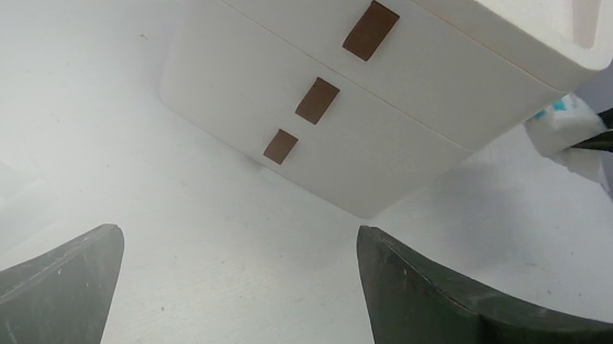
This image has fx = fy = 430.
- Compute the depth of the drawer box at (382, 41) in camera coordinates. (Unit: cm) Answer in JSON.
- {"value_cm": 28.7}
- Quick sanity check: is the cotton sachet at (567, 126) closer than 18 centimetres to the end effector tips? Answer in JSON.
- {"value": false}
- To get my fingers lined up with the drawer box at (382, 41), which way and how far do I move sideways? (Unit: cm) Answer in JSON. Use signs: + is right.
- {"right_cm": 9.1}
